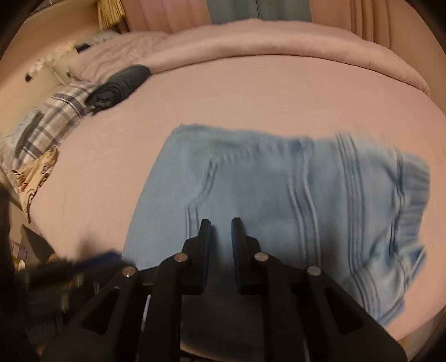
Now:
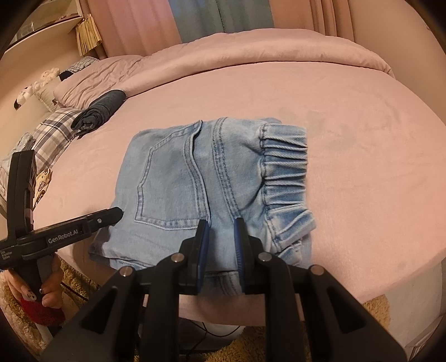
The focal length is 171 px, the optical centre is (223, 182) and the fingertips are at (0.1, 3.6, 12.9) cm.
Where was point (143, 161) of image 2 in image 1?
[197, 171]
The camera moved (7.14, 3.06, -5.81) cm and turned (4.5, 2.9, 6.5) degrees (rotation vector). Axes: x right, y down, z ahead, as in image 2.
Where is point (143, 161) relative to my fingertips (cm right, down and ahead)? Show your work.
In image 1: (197, 171)
Lens distortion: too large to triangulate
Depth ≈ 19.7 cm
Right of the camera ≈ -10.1 cm
Down from the camera ≈ -2.6 cm
Offset = (right, down, depth) − fingertips = (-10.1, -2.6, 19.7) − (0.1, 3.6, 12.9) = (-10.2, -6.2, 6.8) cm
If I closed now, would that point be between the fingertips? no
